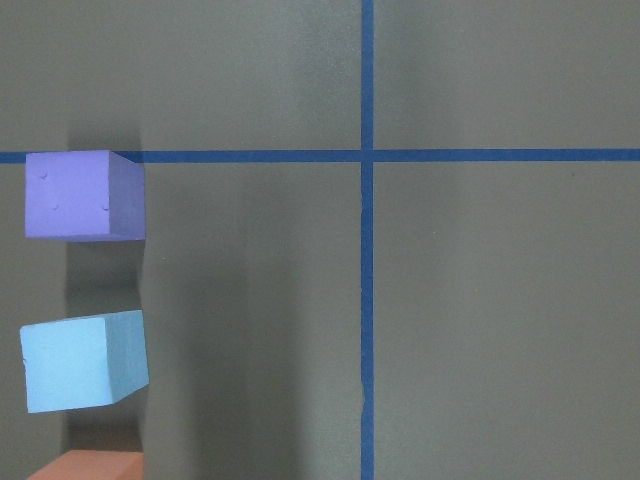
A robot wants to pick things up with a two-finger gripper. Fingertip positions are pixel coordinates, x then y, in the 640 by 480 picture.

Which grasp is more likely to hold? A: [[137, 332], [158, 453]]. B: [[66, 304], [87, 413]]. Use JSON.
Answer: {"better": "B", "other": "finger_hits_object"}

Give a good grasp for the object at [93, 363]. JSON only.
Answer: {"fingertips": [[61, 412], [111, 300]]}

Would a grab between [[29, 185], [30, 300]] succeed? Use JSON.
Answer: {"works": false, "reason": "slips"}

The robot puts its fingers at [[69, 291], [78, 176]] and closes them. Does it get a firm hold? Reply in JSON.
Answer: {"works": false, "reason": "finger_hits_object"}

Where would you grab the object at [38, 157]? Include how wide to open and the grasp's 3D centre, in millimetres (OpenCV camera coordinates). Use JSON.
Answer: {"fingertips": [[87, 257], [92, 143]], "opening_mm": 88, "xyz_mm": [-176, -30, 353]}

